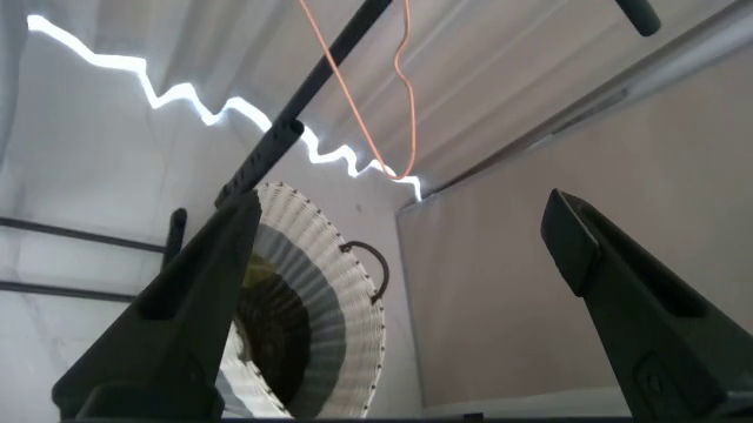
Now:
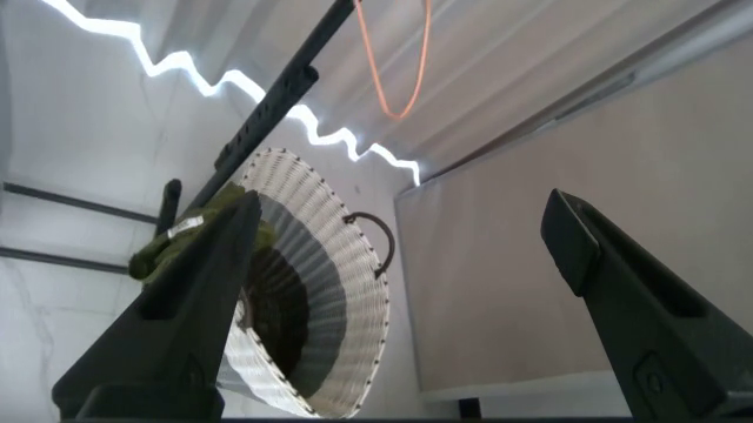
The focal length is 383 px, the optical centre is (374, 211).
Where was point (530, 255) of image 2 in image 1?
[528, 271]
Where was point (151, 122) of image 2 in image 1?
[156, 153]
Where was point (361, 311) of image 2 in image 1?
[359, 336]
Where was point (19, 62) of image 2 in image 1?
[32, 104]
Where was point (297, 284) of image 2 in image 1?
[299, 307]
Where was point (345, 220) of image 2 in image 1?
[341, 248]
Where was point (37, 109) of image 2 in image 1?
[49, 148]
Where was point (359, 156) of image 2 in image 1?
[359, 173]
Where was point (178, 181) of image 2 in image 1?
[183, 210]
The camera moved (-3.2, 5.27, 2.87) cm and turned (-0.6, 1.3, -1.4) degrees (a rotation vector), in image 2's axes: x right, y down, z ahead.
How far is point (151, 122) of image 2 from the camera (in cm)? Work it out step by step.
Same point in image 1: (156, 153)
Lens distortion: small
Without the rotation = (156, 153) rotated by (0.6, -1.3, 1.4) degrees = (146, 143)
Disparity in y = 143 - 122 = 21 px
Pixels from centre = 143 - 211 = -68 px
Depth = (focal length * move down - pixels from centre * move ahead) / disparity = (383 * 5.27 - (-68) * 2.87) / 21 = (2018.41 - (-195.16)) / 21 = 2213.57 / 21 = 105.4 cm
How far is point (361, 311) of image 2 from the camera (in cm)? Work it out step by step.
Same point in image 1: (359, 336)
Lens distortion: small
Without the rotation = (359, 336) rotated by (0.6, -1.3, 1.4) degrees = (347, 331)
Disparity in y = 331 - 311 = 20 px
Pixels from centre = 331 - 211 = 120 px
Depth = (focal length * move down - pixels from centre * move ahead) / disparity = (383 * 5.27 - 120 * 2.87) / 20 = (2018.41 - 344.4) / 20 = 1674.01 / 20 = 83.7 cm
